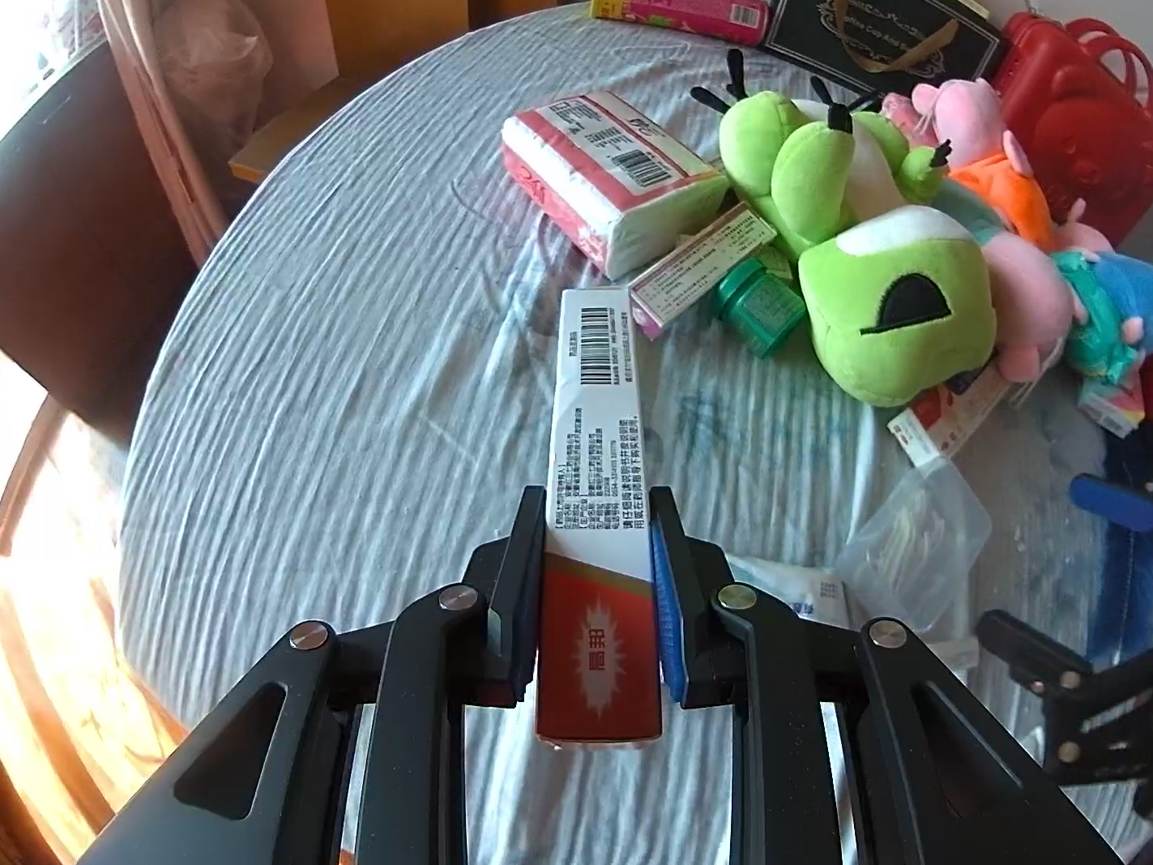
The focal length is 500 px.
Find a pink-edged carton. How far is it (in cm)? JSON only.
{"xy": [702, 264], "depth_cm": 26.1}
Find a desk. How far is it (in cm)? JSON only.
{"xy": [325, 385], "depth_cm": 23.8}
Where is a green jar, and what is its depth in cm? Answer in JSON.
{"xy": [759, 299], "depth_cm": 25.0}
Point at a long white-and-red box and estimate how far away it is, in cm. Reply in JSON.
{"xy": [597, 466], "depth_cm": 11.5}
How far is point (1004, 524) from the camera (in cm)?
23.8
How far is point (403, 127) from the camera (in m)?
0.350
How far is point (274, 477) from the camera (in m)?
0.209
